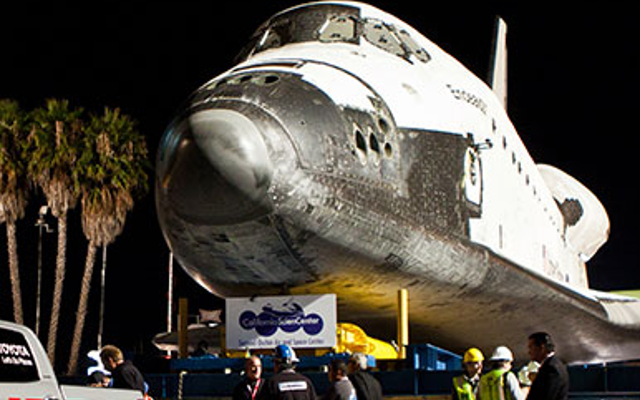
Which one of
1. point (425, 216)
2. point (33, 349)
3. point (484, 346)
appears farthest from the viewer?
point (484, 346)

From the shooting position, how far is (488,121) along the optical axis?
1749cm

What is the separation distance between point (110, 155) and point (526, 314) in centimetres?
3305

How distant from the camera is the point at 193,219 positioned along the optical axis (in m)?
13.3

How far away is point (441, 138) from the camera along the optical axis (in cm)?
1564

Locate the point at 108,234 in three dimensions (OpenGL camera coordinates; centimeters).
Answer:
(-874, -143, -4827)

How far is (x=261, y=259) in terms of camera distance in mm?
13901

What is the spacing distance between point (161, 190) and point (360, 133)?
244 cm

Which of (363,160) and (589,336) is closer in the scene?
(363,160)

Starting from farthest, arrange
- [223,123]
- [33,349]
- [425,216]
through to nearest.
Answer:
1. [425,216]
2. [223,123]
3. [33,349]

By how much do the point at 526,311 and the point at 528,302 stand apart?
179 millimetres

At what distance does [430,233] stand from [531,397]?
4793 millimetres

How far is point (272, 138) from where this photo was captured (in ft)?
41.9

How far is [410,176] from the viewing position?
1477 centimetres

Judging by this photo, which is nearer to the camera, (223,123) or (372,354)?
(223,123)

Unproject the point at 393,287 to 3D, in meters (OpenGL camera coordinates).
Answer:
(0.94, -1.13, -15.28)

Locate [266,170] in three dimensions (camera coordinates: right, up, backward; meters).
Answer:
(-0.58, 0.32, -12.64)

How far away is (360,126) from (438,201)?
6.07ft

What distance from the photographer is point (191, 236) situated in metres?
13.7

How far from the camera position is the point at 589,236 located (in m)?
25.1

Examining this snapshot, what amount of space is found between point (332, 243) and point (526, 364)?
764cm

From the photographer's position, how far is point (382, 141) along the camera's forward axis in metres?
14.4

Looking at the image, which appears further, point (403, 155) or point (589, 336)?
point (589, 336)
